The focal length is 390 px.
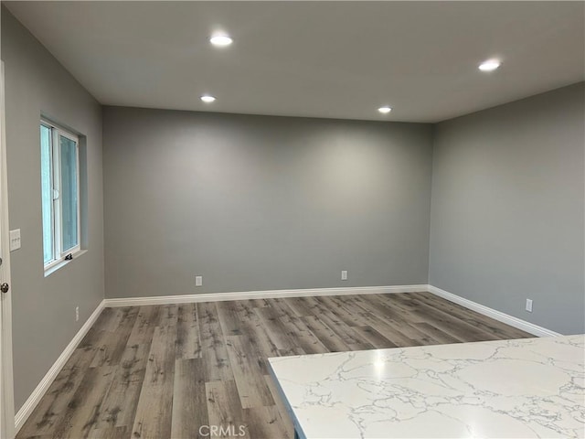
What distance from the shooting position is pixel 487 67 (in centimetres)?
305

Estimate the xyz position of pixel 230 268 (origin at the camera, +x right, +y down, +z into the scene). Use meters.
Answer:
(-0.79, 0.63, 5.05)

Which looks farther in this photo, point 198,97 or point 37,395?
point 198,97

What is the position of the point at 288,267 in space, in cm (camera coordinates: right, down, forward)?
(-5, 64, 523)

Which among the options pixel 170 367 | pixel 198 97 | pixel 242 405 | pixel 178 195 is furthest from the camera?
pixel 178 195

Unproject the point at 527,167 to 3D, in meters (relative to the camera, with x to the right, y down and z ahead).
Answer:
(2.39, -0.52, 4.00)

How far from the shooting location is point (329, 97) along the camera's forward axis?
13.2 ft

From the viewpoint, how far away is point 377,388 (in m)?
1.05

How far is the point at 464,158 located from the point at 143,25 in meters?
4.02

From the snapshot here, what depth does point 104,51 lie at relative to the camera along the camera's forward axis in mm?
2766

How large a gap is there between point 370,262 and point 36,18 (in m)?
4.49

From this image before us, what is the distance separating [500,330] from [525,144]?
6.32 ft

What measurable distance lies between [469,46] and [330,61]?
37.4 inches

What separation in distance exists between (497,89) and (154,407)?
12.8 feet

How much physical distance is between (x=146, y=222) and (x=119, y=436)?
9.55 feet

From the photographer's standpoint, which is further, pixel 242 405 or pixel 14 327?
pixel 242 405

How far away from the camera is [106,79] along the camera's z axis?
135 inches

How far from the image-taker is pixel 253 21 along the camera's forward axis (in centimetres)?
228

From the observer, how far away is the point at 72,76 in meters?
3.34

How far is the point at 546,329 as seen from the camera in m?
3.79

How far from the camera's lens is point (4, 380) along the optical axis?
2006mm

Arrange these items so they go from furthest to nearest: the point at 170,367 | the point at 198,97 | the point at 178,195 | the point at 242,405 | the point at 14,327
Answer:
the point at 178,195
the point at 198,97
the point at 170,367
the point at 242,405
the point at 14,327

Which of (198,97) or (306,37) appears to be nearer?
(306,37)
